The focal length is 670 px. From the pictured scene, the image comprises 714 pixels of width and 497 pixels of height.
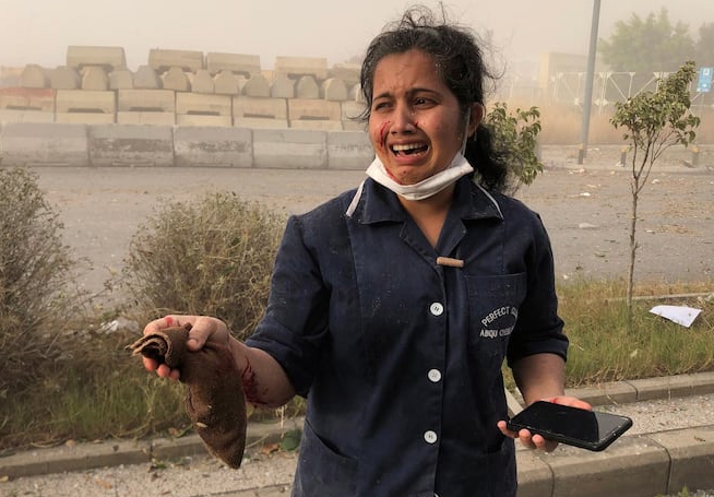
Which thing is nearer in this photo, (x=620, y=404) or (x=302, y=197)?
(x=620, y=404)

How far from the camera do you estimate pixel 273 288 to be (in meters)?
1.56

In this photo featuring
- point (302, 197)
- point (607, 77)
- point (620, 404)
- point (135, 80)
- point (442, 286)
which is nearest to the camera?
point (442, 286)

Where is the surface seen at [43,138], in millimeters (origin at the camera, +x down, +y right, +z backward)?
(-2291, -6515, -13820)

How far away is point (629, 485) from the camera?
3320mm

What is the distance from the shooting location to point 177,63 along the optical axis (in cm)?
1813

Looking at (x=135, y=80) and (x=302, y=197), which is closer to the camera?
(x=302, y=197)

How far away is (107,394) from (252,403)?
2.13 metres

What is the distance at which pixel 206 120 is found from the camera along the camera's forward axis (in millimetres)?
17413

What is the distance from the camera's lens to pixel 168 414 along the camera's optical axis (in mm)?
3307

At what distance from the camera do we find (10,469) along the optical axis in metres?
2.97

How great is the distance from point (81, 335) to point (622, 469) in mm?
2930

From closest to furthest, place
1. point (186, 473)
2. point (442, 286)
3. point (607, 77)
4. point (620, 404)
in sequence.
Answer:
point (442, 286)
point (186, 473)
point (620, 404)
point (607, 77)

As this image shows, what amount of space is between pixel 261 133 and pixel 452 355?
14423 millimetres

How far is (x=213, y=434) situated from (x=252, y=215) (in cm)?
266

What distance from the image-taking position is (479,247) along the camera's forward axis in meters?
1.58

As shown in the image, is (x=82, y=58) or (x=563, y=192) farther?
(x=82, y=58)

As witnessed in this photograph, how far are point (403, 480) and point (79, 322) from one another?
9.31 feet

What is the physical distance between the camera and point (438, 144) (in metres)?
1.57

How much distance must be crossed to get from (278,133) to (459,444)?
14.5m

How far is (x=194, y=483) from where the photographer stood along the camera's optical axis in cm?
302

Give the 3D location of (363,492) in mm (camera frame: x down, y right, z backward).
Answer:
(558, 14, -1544)

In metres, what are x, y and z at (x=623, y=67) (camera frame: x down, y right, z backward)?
(-10.92, 16.07, -40.06)
